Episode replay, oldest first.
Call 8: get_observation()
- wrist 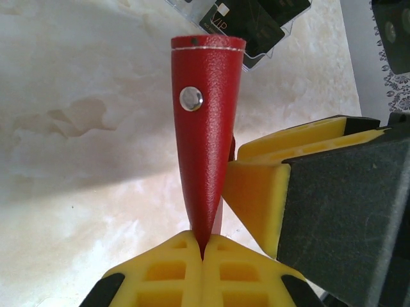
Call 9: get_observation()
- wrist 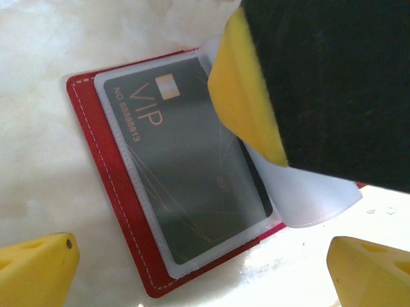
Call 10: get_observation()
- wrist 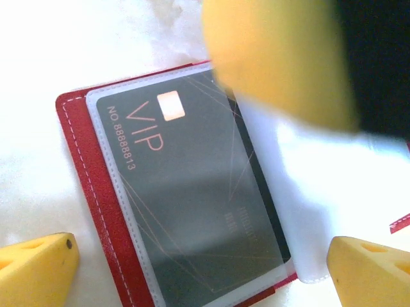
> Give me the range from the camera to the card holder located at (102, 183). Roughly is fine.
About 95 mm
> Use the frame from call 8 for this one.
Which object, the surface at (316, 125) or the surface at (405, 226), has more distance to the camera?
The surface at (316, 125)
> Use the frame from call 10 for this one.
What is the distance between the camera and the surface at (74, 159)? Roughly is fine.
About 96 mm
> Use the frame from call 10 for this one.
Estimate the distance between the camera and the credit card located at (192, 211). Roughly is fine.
About 98 mm
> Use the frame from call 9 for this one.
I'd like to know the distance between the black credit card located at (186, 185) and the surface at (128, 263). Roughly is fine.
About 44 mm
